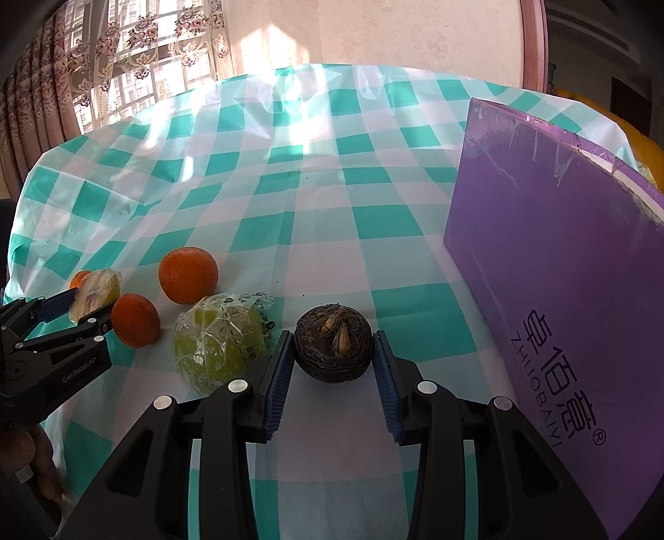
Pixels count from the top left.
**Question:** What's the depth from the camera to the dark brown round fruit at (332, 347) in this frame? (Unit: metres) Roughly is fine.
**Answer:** 0.11 m

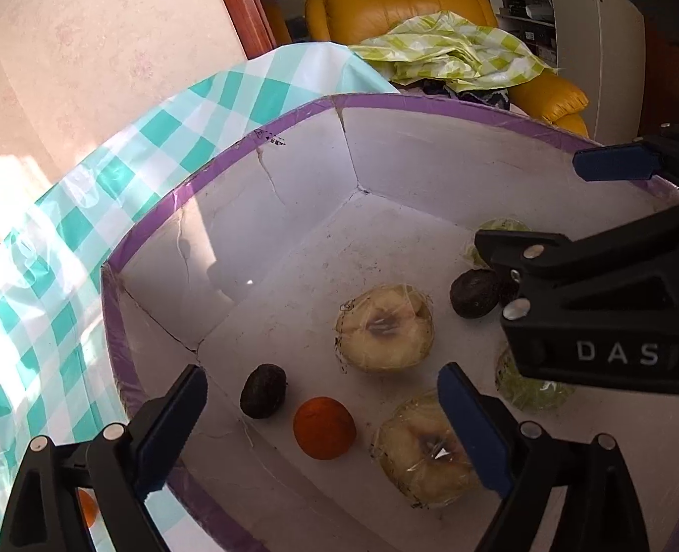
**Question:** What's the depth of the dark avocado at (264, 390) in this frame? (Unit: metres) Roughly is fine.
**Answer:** 0.18 m

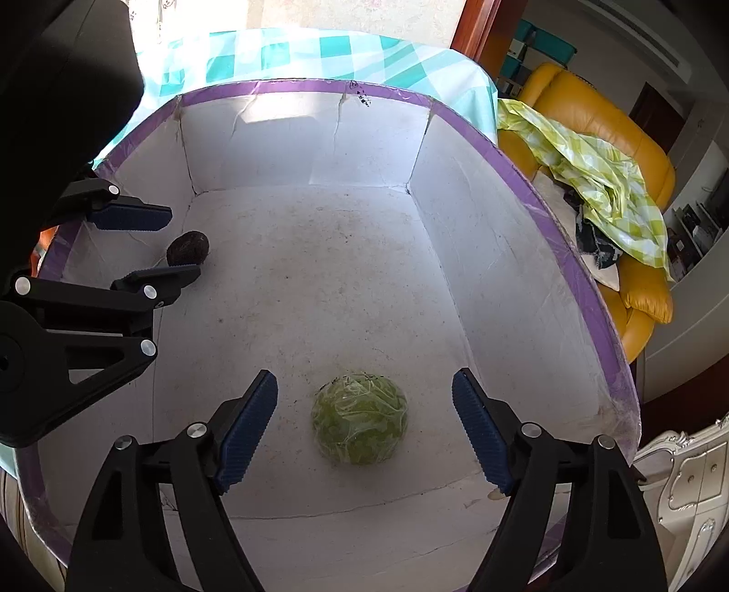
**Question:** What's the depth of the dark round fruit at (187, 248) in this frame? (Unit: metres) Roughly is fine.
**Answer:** 0.18 m

